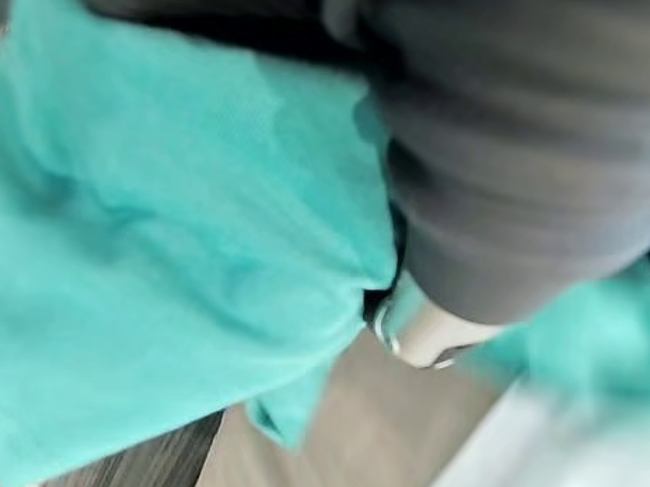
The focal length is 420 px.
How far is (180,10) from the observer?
0.072m

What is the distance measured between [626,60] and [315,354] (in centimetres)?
7.4

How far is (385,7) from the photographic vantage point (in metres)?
0.055

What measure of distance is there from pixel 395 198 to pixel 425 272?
1.6 cm

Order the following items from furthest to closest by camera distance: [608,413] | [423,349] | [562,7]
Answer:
1. [608,413]
2. [423,349]
3. [562,7]

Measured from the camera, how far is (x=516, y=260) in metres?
0.064

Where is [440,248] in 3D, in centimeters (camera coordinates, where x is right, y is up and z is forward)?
(1.9, -0.1, 7.1)

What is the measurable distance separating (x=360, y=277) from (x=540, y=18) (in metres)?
0.052

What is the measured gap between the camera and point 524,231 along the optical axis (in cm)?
6.1

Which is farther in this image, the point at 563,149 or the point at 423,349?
the point at 423,349

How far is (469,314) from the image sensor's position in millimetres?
79

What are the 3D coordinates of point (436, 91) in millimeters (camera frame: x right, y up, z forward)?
(14, 20, 57)

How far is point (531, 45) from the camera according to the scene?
48mm

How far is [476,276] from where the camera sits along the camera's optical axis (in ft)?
0.233

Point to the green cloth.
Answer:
(139,256)

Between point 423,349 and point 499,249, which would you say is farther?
point 423,349

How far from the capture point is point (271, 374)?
0.311 feet
